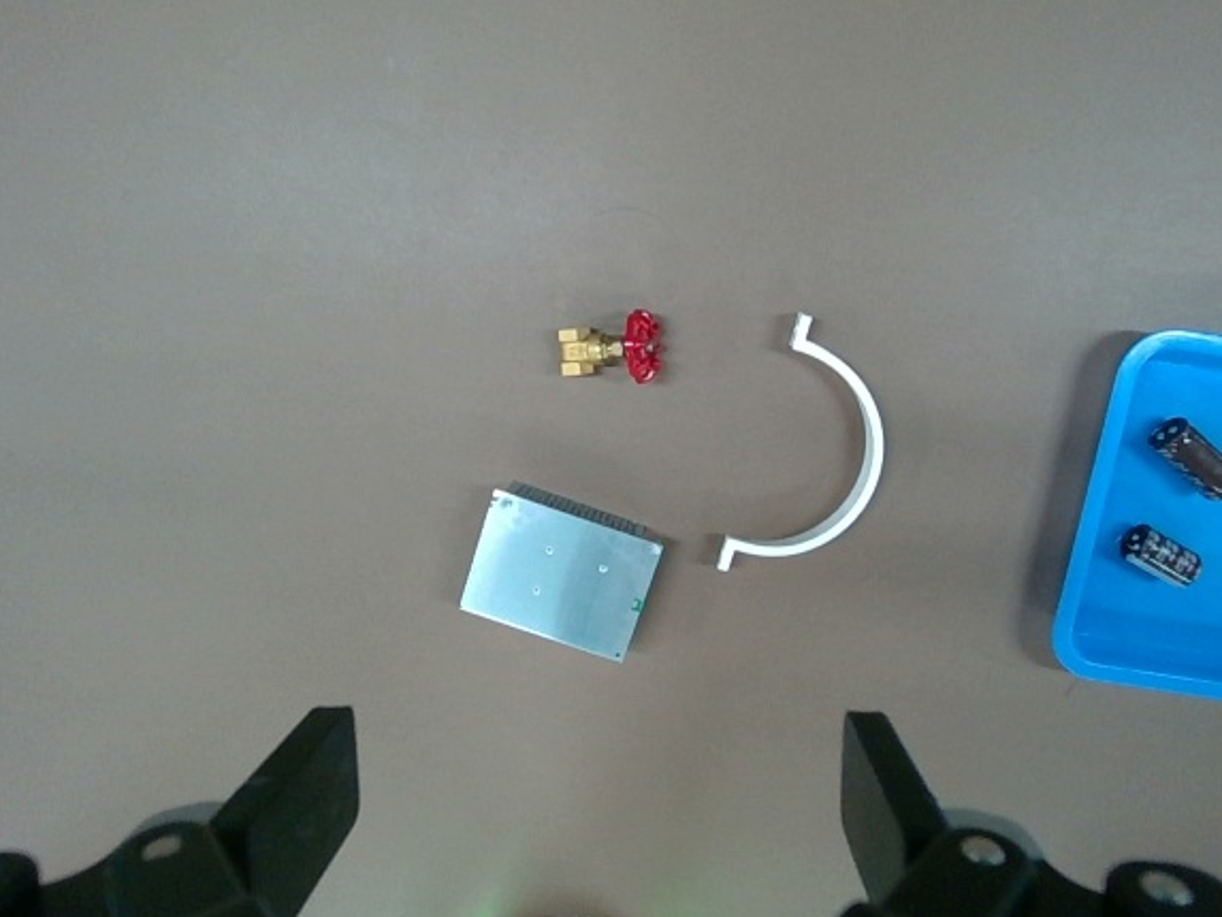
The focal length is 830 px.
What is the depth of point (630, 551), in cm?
60.8
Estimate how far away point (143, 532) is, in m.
0.661
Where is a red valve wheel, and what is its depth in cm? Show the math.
Location: (640, 327)
Opposite edges: (640, 310), (644, 382)
Size in pixels = sqrt((644 - 640)**2 + (382 - 310)**2) = 72 px
Actual size ~ 5.1 cm
Depth = focal length * actual size / size in pixels = 830 * 5.1 / 72 = 58.8 cm
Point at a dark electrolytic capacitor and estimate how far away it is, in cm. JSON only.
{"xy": [1178, 440], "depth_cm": 58.6}
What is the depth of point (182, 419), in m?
0.643
